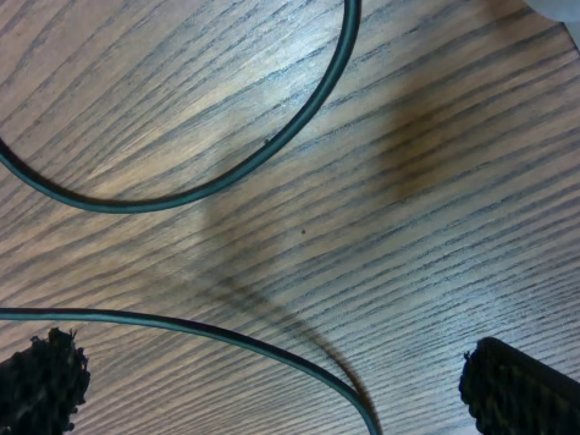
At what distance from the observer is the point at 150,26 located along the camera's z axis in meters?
0.13

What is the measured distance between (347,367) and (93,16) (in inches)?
6.43

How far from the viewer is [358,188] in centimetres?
14.0

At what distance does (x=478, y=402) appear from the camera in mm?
93

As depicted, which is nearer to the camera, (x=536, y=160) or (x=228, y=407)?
(x=536, y=160)

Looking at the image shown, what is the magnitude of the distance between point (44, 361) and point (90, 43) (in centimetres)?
10.9

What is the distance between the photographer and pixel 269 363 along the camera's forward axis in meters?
0.17

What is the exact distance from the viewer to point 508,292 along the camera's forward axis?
14.3 centimetres

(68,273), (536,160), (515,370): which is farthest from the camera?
(68,273)

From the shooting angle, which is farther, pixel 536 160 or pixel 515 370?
pixel 536 160

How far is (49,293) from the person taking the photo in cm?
17.8

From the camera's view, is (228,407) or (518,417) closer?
(518,417)

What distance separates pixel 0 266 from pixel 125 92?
0.11 m

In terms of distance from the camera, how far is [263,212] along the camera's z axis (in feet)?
0.49

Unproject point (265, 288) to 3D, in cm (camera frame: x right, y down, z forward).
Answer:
(-1.0, 2.9, 15.9)

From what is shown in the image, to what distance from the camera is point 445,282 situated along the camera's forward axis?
0.478 feet

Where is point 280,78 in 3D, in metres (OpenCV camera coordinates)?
(-0.003, -0.046, 0.132)

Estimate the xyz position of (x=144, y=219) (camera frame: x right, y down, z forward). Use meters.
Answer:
(-0.058, 0.001, 0.158)

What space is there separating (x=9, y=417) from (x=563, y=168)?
159 mm

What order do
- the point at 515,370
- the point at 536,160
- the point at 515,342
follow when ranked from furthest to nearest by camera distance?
the point at 515,342 > the point at 536,160 > the point at 515,370

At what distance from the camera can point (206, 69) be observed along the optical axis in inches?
5.30

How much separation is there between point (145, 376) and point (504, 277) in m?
0.16

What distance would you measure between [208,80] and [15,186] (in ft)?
0.32
